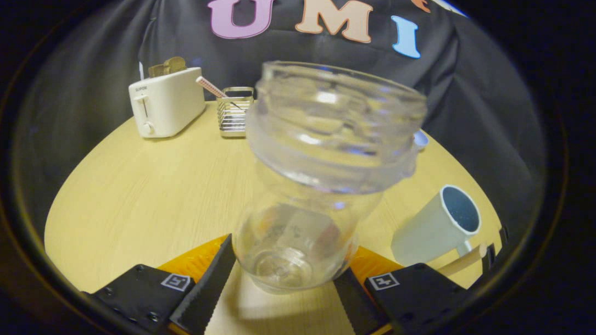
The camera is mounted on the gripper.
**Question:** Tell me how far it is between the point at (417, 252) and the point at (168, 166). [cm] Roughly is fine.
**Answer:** Straight line: 39 cm.

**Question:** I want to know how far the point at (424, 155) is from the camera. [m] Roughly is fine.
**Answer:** Roughly 0.42 m from the viewpoint.

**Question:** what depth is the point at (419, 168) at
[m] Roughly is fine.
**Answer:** About 0.36 m from the camera.

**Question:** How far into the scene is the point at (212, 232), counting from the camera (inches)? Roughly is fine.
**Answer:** It's roughly 7 in from the lens.

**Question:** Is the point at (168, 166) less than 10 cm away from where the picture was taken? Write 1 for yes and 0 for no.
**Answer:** 0

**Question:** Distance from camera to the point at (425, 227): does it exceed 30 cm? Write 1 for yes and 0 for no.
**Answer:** 0

